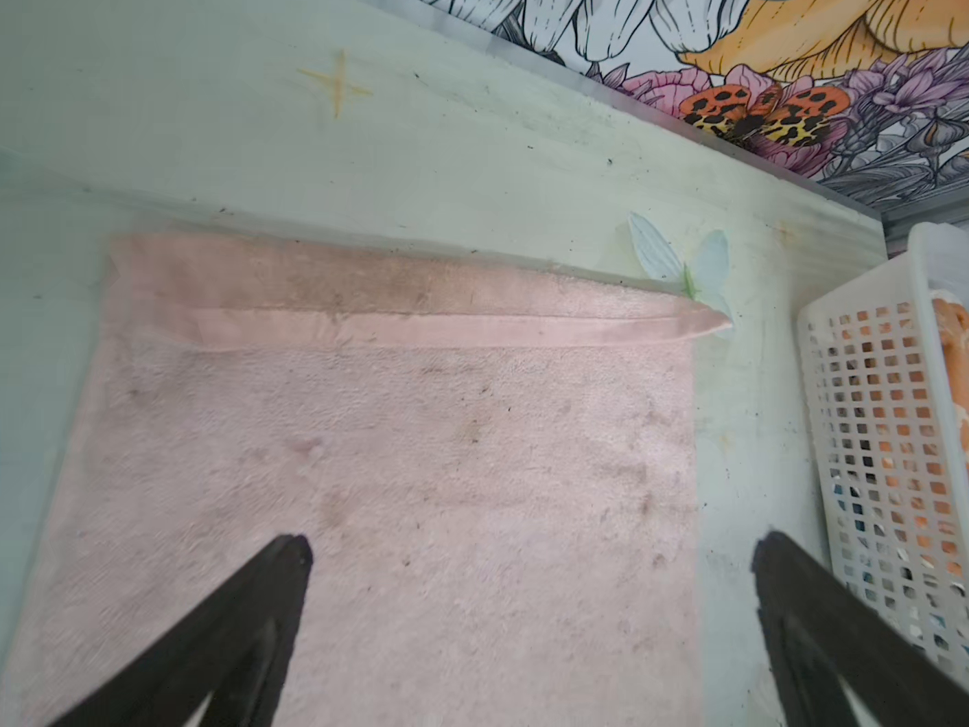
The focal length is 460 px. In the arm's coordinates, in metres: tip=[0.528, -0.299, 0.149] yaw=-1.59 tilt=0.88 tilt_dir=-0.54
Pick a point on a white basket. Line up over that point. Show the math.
White basket: at (889, 456)
Where the gripper would land: (372, 500)
Offset right in the picture: about 0.319 m
Offset up in the picture: about 0.011 m
Picture right, in the arm's axes = (cos(yaw), sin(yaw)) = (cos(-1.59), sin(-1.59)) = (-0.019, -1.000)
Picture up, in the arm's axes = (-sin(yaw), cos(yaw)) = (1.000, -0.019)
Move = offset right * picture right + offset up * picture up = 0.319 * (-0.019, -1.000) + 0.011 * (1.000, -0.019) = (0.005, -0.319) m
Goal = tip + move = (0.528, -0.299) + (0.005, -0.319) = (0.533, -0.618) m
Distance to move = sqrt(0.005^2 + (-0.319)^2) = 0.319 m
Lined up before moving (within 0.02 m)? 0.319 >= 0.02, so no
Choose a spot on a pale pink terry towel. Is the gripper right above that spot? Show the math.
Pale pink terry towel: at (441, 416)
Where the gripper would land: (372, 500)
Offset right in the picture: about 0.029 m
Offset up in the picture: about 0.034 m
Picture right, in the arm's axes = (cos(yaw), sin(yaw)) = (cos(-1.59), sin(-1.59)) = (-0.019, -1.000)
Picture up, in the arm's axes = (-sin(yaw), cos(yaw)) = (1.000, -0.019)
Move = offset right * picture right + offset up * picture up = 0.029 * (-0.019, -1.000) + 0.034 * (1.000, -0.019) = (0.033, -0.030) m
Goal = tip + move = (0.528, -0.299) + (0.033, -0.030) = (0.561, -0.329) m
Distance to move = sqrt(0.033^2 + (-0.030)^2) = 0.045 m
Lined up (within 0.02 m)? 0.045 >= 0.02, so no
